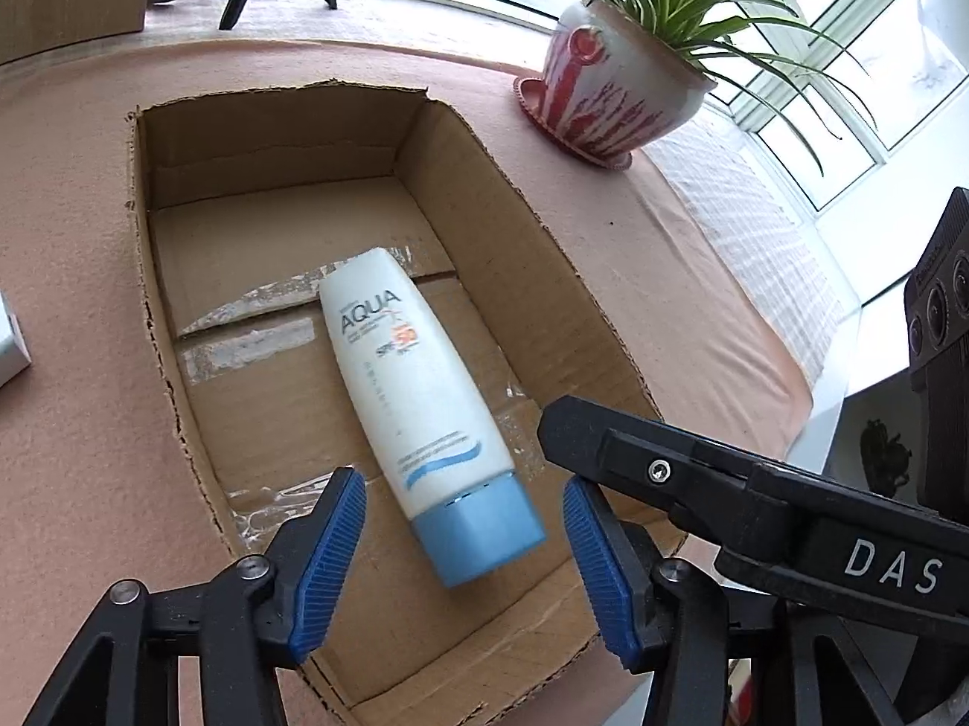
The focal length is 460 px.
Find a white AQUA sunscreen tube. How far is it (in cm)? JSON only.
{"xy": [422, 416], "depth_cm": 16.0}
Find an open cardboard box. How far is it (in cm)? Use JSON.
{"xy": [485, 208], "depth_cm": 22.8}
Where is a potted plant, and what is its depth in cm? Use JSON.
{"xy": [612, 74], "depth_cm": 32.3}
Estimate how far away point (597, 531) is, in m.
0.090
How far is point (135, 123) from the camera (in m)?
0.133
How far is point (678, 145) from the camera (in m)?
0.635
